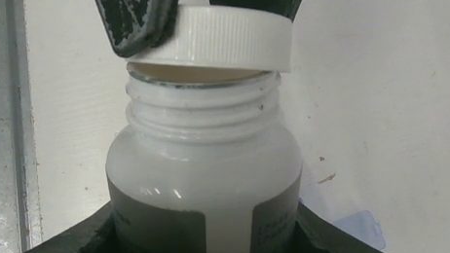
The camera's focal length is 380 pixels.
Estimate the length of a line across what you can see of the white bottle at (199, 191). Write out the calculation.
Real size ≈ 4.6 cm
Opposite edges: (109, 181), (297, 202)
Size in pixels = √((297 − 109)² + (202 − 181)²) = 189 px
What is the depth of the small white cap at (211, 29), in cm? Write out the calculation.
Real size ≈ 1.1 cm
Opposite edges: (209, 67), (213, 6)
Size in pixels = √((213 − 209)² + (67 − 6)²) = 61 px
Distance = focal length × real size ÷ size in pixels = 380 × 1.1 ÷ 61 = 6.9 cm
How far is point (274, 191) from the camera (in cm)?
8.4
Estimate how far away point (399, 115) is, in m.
0.303
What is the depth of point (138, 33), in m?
0.073
